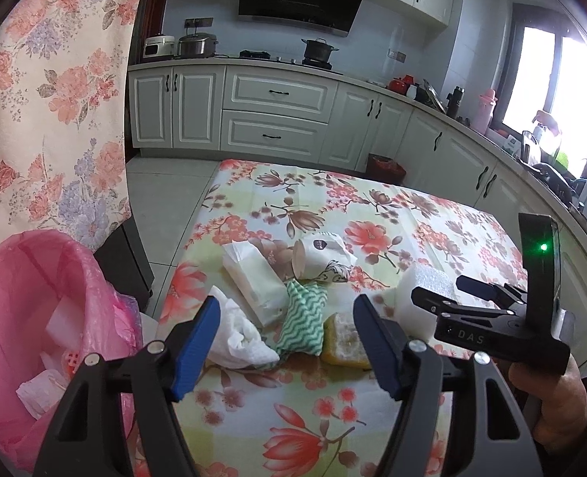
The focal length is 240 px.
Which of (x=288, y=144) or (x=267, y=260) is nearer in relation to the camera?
(x=267, y=260)

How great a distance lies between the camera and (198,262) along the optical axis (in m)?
0.263

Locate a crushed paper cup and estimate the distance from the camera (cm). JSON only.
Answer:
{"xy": [323, 256], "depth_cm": 24.3}

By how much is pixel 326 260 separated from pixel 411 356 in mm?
172

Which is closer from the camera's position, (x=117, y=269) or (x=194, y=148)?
(x=117, y=269)

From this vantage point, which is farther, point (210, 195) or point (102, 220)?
point (102, 220)

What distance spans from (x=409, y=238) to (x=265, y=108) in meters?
1.432

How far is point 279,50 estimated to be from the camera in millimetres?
1530

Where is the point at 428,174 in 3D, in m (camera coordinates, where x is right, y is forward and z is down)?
(0.849, 1.294, -0.404)

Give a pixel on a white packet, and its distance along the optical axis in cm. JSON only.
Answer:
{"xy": [253, 283], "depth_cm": 22.9}

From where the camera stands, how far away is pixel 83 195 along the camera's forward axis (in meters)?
0.352

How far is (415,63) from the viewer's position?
1.569 m

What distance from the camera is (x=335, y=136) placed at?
159.4cm

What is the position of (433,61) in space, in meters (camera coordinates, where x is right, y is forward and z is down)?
(1.204, 1.349, -1.497)

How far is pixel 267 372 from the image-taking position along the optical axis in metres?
0.190

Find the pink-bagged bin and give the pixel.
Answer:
[36, 302]

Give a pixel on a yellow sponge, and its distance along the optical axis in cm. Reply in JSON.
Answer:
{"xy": [345, 343], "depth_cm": 19.4}

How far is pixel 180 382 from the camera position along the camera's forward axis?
0.062m

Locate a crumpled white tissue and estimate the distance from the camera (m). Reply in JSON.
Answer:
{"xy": [242, 333], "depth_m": 0.176}

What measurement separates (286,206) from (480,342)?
12.52 inches

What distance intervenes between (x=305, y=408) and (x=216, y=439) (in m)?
0.082

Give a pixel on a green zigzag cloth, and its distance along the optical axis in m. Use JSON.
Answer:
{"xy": [304, 318], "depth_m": 0.198}

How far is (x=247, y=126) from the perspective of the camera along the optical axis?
5.004ft
